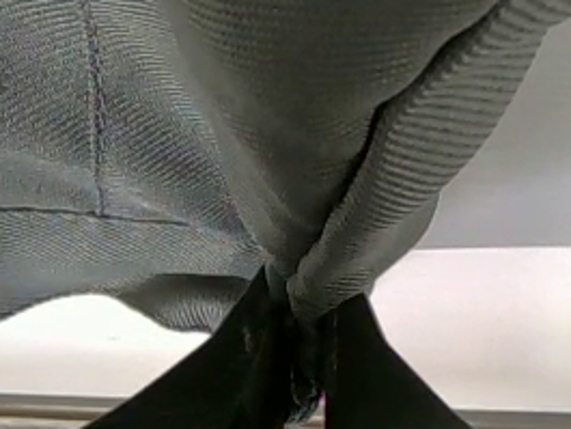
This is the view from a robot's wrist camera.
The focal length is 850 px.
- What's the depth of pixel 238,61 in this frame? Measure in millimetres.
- I'd estimate 95 millimetres.
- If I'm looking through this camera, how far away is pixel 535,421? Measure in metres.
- 0.248 metres.
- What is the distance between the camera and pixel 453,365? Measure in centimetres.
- That's 21.7 centimetres.
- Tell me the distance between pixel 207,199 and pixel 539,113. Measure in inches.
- Roughly 2.3 inches in a straight line.
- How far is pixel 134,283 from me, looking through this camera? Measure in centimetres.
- 17.6 centimetres from the camera.
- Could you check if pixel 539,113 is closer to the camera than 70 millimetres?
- No.
